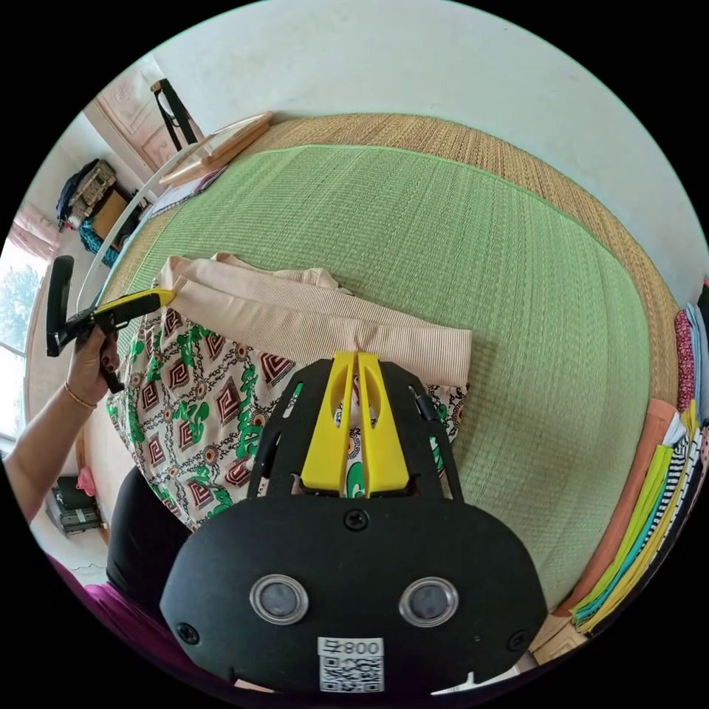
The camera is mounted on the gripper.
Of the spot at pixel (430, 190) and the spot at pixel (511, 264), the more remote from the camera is the spot at pixel (430, 190).
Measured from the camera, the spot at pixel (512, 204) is 23.2 centimeters away.
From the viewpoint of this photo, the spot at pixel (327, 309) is 22.2 centimeters away.
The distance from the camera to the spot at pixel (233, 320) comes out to 23.2 centimeters.
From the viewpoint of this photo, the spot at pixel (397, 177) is 26.9 centimeters away.
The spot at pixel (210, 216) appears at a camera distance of 32.4 centimeters.
